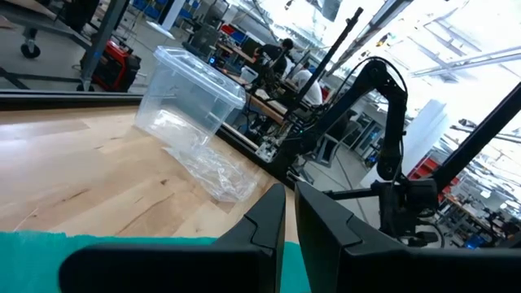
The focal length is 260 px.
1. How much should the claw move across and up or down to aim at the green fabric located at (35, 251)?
212 mm left, 110 mm down.
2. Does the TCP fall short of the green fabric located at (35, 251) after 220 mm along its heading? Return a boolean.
False
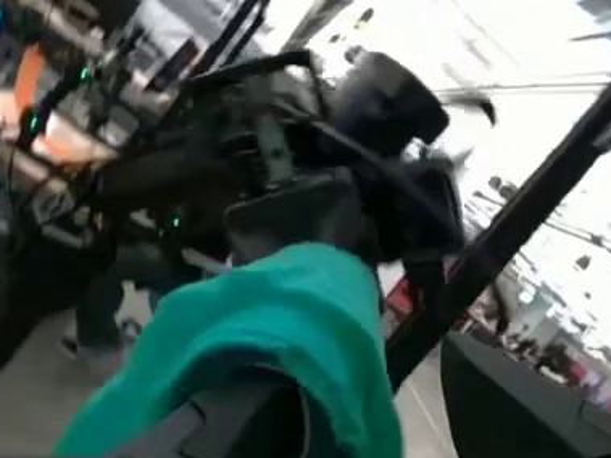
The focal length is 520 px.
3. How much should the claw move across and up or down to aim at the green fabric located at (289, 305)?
14 mm left, 18 mm up.
